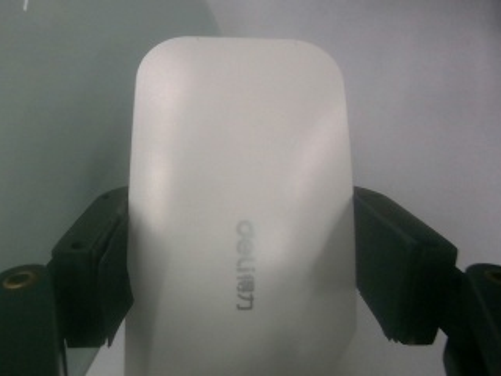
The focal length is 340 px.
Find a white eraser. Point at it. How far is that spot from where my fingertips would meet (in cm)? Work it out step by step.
Where the fingertips would meet: pixel (234, 210), depth ≈ 11.4 cm
White eraser: pixel (243, 237), depth ≈ 8.3 cm
Ahead = object depth - fingertip depth = 8.3 - 11.4 = -3.1 cm
Right of the fingertips ≈ 0.0 cm
Down from the fingertips ≈ 0.5 cm
Total distance = √(ahead² + right² + down²) = √((-3.1)² + 0.0² + 0.5²) = 3.1 cm
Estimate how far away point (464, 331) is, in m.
0.060
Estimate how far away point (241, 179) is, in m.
0.086
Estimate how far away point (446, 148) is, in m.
0.202
